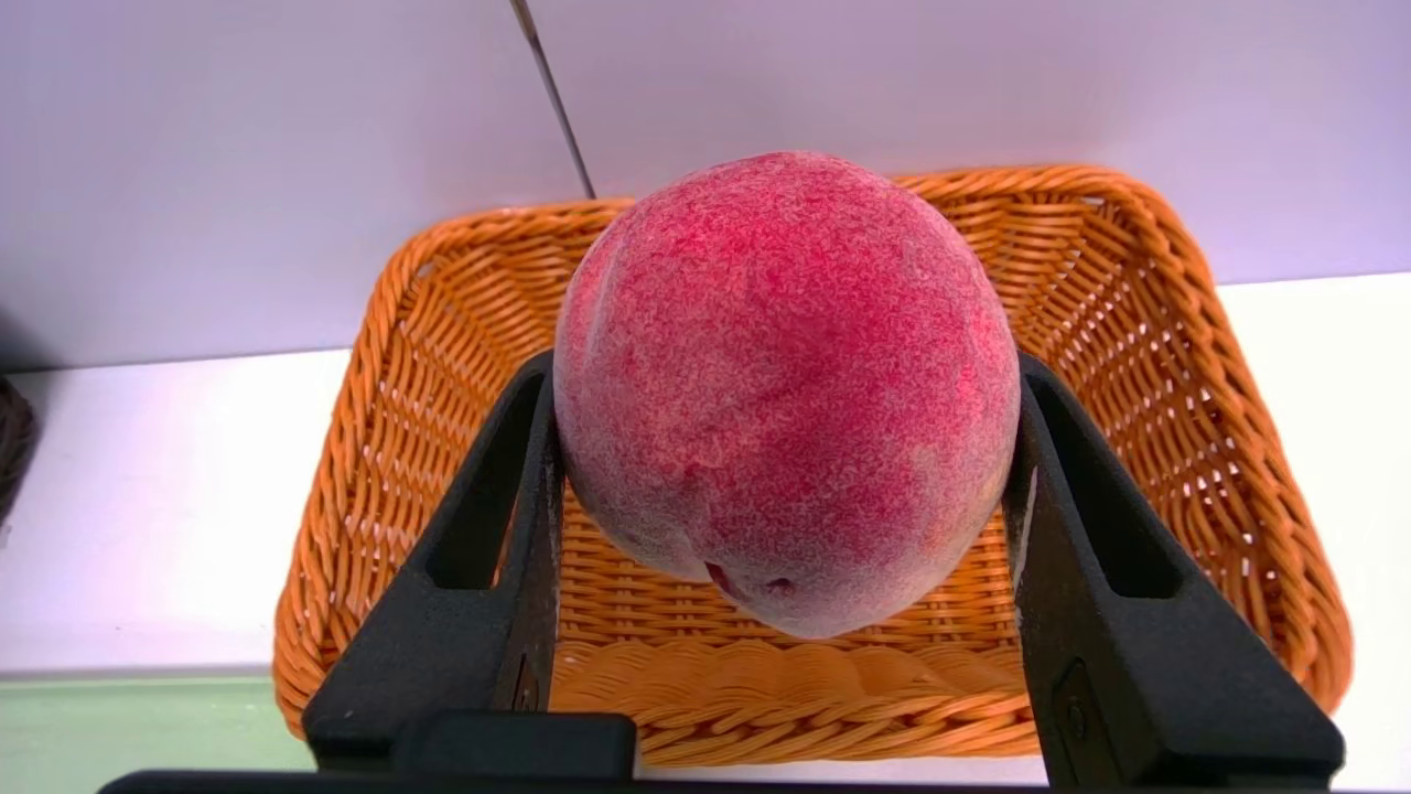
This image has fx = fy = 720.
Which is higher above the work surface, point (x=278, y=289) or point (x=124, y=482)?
point (x=278, y=289)

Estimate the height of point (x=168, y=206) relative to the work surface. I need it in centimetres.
10.6

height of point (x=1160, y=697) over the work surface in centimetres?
20.8

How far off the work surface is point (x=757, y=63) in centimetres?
13.9

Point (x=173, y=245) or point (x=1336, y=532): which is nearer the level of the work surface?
point (x=1336, y=532)

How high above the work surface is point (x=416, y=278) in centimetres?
8.4

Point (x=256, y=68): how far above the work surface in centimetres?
16.0

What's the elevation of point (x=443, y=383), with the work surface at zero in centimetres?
5.9

